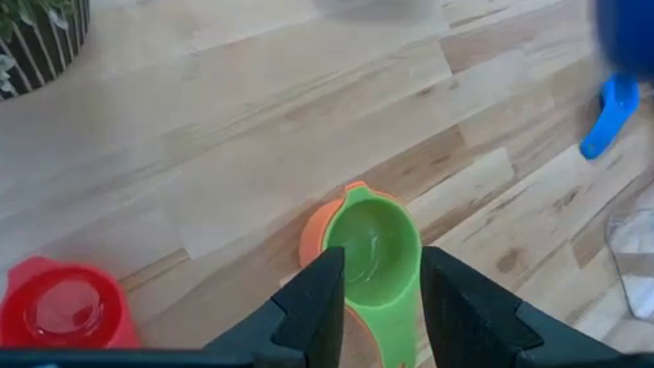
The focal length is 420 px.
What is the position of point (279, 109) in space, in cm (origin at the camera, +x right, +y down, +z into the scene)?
(-3.8, -5.9, 33.7)

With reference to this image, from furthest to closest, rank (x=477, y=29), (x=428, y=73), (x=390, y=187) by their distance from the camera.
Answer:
(x=477, y=29), (x=428, y=73), (x=390, y=187)

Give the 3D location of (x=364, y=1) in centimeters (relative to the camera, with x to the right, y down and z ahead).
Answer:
(3.4, -16.5, 38.2)

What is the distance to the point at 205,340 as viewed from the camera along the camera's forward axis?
11.64 inches

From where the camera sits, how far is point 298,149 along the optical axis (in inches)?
13.42

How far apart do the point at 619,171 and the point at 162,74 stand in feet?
1.806

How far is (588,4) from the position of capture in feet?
1.753

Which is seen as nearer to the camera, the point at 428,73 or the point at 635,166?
the point at 428,73

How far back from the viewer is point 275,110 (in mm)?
336

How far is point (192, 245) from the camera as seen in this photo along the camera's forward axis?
0.982ft

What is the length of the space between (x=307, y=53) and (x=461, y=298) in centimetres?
30.8

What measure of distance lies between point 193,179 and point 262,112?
74mm

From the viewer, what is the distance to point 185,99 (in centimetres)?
30.8

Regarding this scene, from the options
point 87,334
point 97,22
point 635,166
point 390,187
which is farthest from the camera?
point 635,166

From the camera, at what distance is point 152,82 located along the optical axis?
0.984 ft

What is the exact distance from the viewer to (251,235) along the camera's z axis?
0.318 m

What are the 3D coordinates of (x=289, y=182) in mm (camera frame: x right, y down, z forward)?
(-29, -1, 335)

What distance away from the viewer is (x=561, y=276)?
459mm

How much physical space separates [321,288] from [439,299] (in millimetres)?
27

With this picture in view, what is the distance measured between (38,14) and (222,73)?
17.7 centimetres

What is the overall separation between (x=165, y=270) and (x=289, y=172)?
0.376 feet

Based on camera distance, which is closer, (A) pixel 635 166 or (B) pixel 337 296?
(B) pixel 337 296

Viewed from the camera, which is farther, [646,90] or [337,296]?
[646,90]
